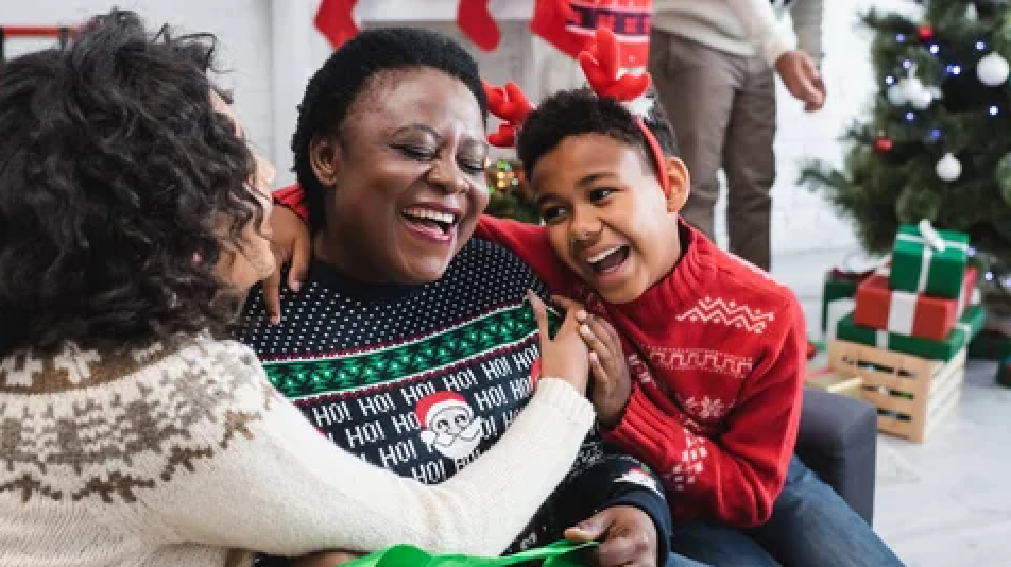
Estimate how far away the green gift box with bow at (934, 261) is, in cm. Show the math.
Endpoints: (891, 252), (968, 265)
Actual size ~ 19.9 cm
Size in the image = sqrt((968 - 891)**2 + (265 - 252)**2) = 78 px
Focal length ~ 1220 px
Distance from the camera = focal length * actual size / size in the image = 1220 * 19.9 / 78 = 311.3 cm
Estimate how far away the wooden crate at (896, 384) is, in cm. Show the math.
Endpoints: (829, 387), (961, 387)
Actual size ~ 33.7 cm
Size in the image = 961 - 829 = 132 px
Distance from the camera = focal length * actual size / size in the image = 1220 * 33.7 / 132 = 311.5 cm
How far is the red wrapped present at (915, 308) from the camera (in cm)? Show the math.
Endpoints: (854, 304), (971, 298)
Actual size ~ 29.7 cm
Size in the image = sqrt((971 - 854)**2 + (304 - 298)**2) = 117 px
Distance from the camera = focal length * actual size / size in the image = 1220 * 29.7 / 117 = 309.7 cm
